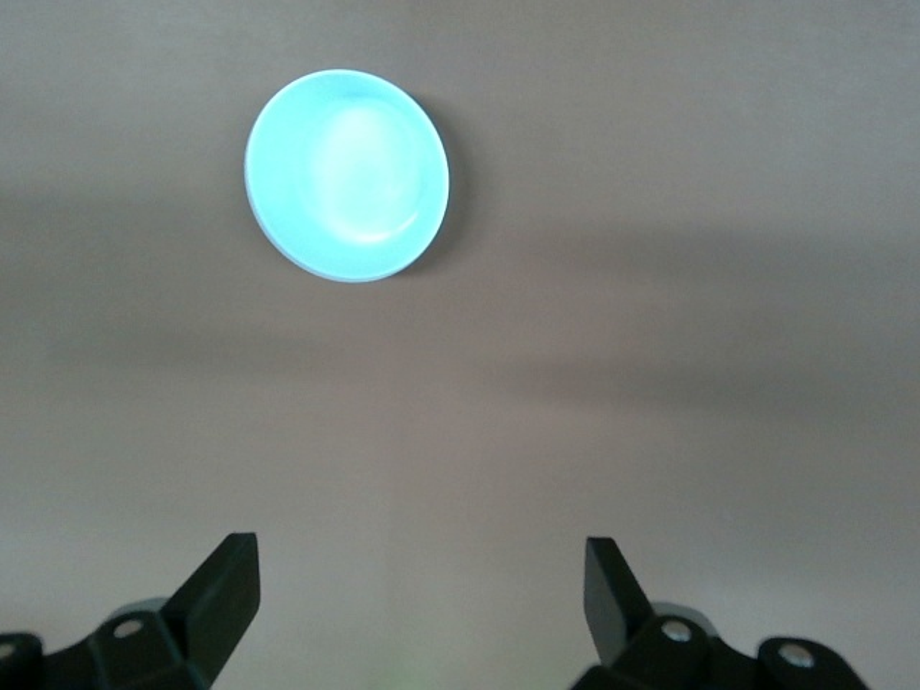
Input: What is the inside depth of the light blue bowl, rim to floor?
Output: 0.04 meters.
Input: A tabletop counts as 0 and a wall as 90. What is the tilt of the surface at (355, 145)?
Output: 6 degrees.
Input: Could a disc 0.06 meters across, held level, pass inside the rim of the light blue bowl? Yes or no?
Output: Yes.
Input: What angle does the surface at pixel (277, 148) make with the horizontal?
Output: 50 degrees.
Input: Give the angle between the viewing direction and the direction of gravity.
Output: 22 degrees.
